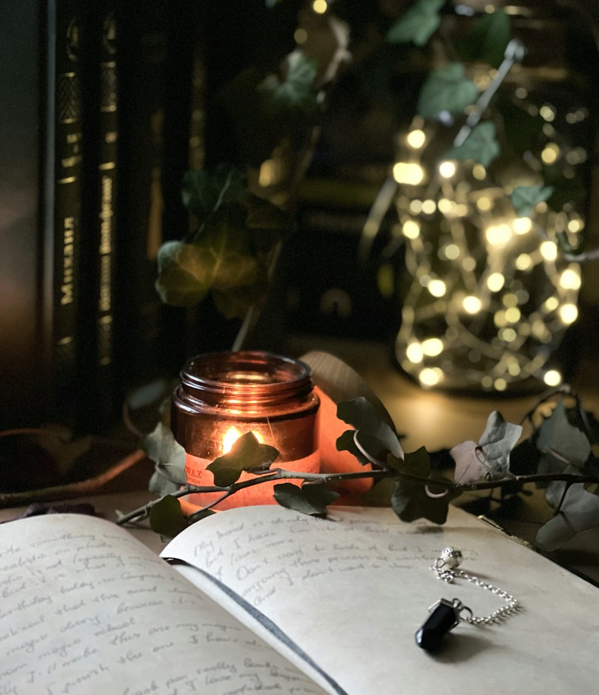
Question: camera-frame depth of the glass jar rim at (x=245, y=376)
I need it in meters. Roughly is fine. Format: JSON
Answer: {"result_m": 0.67}

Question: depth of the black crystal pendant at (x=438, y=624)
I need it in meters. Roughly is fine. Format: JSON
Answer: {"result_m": 0.51}

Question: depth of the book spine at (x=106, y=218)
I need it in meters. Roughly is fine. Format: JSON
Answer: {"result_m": 0.73}

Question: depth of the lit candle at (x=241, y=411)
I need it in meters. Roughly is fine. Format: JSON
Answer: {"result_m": 0.62}

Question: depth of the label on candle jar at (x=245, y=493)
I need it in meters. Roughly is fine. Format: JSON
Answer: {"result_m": 0.63}

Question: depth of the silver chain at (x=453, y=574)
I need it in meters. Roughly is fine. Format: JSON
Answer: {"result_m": 0.57}

